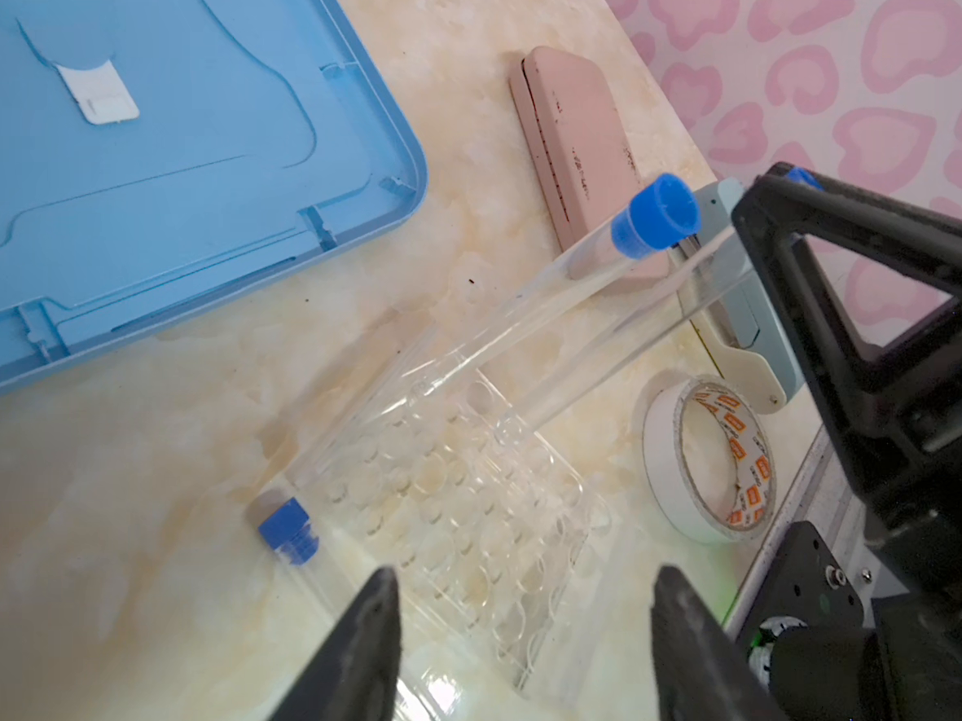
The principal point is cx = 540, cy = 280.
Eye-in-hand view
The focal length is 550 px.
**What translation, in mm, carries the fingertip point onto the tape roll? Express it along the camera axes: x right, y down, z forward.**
(122, 18, 263)

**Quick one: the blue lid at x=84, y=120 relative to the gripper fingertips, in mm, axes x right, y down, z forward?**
(-174, -112, 124)

